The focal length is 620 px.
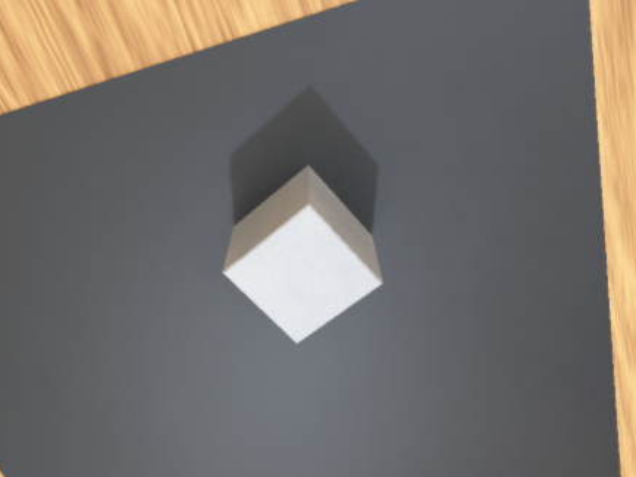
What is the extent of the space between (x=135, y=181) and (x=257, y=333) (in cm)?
6.8

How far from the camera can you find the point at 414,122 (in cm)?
18.6

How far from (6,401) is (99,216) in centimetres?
9.1

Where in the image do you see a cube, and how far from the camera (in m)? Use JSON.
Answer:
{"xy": [303, 256], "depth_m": 0.169}

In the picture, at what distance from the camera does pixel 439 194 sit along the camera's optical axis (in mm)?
196

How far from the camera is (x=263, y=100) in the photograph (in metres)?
0.182

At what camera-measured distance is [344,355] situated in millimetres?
222

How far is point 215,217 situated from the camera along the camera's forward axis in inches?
7.79

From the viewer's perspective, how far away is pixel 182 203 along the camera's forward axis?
0.195 m

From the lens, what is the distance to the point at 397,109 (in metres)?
0.184

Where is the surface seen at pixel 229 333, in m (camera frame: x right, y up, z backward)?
(-0.031, -0.034, -0.217)

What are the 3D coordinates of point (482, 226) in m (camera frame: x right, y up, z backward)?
(0.052, 0.004, -0.201)

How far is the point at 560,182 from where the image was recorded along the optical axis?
19.5 centimetres
